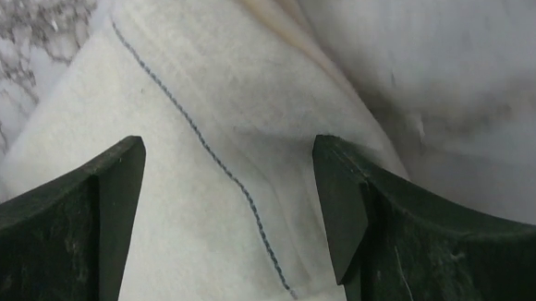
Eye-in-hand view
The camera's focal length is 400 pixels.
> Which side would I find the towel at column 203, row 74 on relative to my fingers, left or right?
Pretty sure it's left.
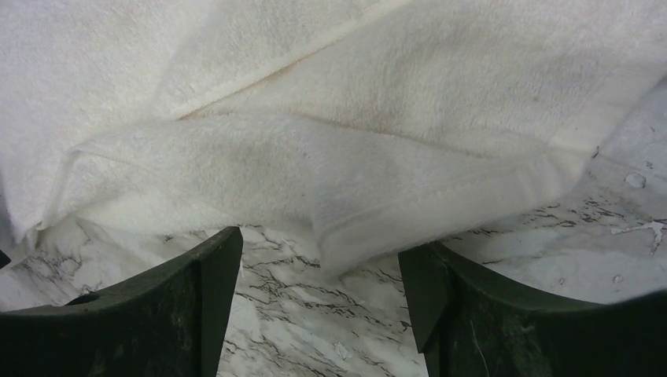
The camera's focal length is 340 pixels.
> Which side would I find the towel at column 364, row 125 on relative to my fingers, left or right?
Pretty sure it's right.
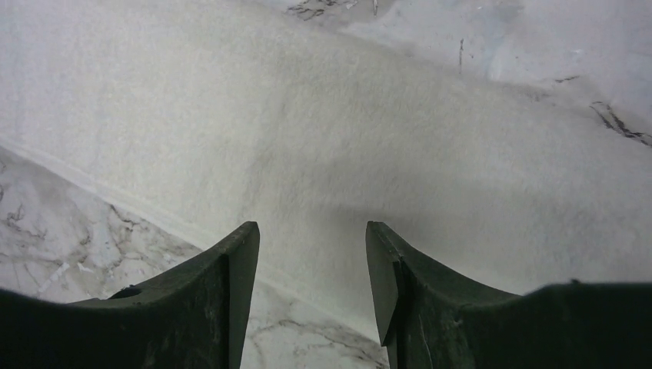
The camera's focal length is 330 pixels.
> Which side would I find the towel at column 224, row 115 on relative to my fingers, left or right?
Pretty sure it's left.
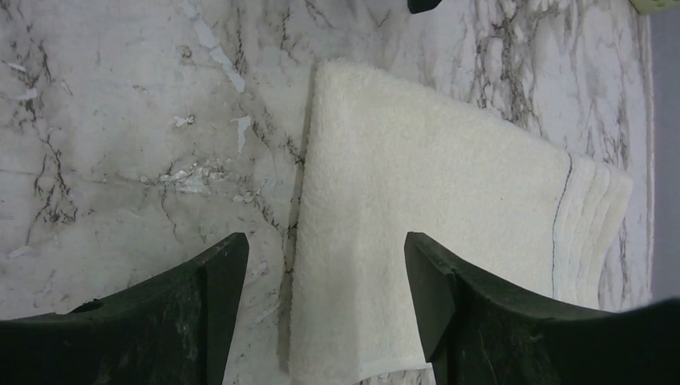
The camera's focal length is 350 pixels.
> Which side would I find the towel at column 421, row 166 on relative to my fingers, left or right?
Pretty sure it's right.
